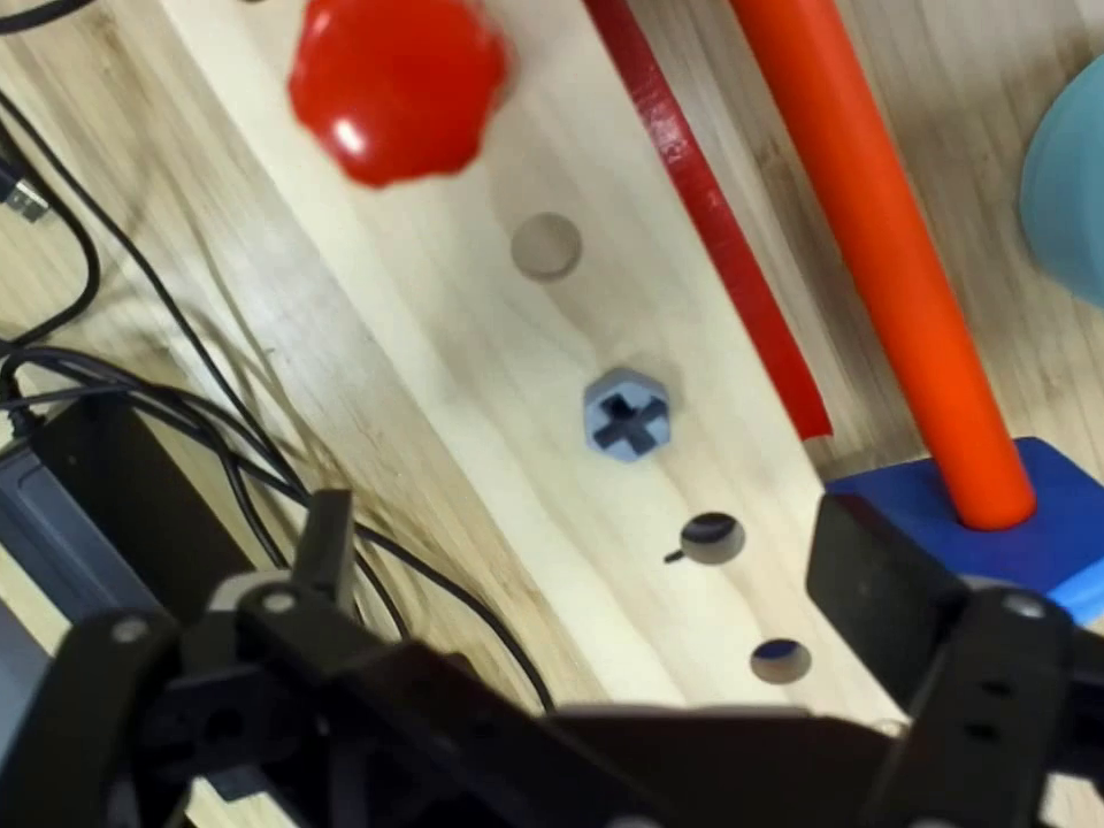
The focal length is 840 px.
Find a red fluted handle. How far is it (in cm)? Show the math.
Location: (397, 91)
Edge pixels: (289, 94), (504, 94)
Size in the image = 504 - 289 = 215 px
Physical size ≈ 2.3 cm
Depth = focal length × physical size / size in the image = 840 × 2.3 / 215 = 9.0 cm
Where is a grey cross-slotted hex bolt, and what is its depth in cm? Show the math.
Location: (628, 415)
Edge pixels: (627, 368), (627, 461)
Size in the image = 461 - 368 = 93 px
Physical size ≈ 2.0 cm
Depth = focal length × physical size / size in the image = 840 × 2.0 / 93 = 18.1 cm
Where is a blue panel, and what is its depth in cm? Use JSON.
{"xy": [1080, 514], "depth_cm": 22.9}
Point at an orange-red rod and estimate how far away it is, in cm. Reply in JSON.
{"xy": [897, 257], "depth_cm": 21.0}
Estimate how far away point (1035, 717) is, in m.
0.09
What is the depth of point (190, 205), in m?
0.30
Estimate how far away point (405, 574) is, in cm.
35.6
